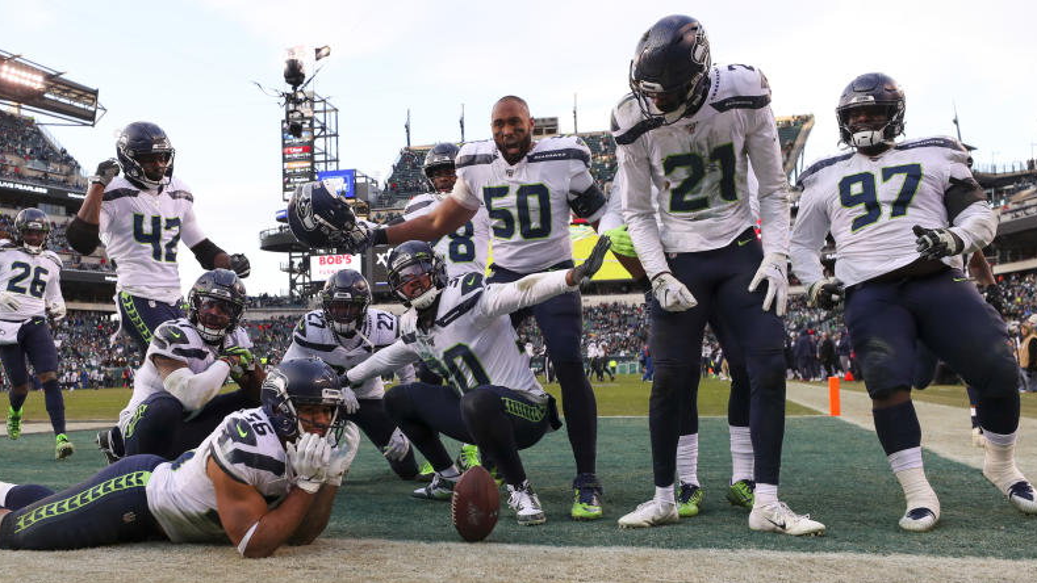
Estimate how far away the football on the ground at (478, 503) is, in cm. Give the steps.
Edge pixels: (475, 466), (475, 542)
True size ≈ 32.0 cm
Size in the image = 542 - 466 = 76 px
Focal length ≈ 860 px
Distance = focal length × true size / size in the image = 860 × 32.0 / 76 = 362.1 cm
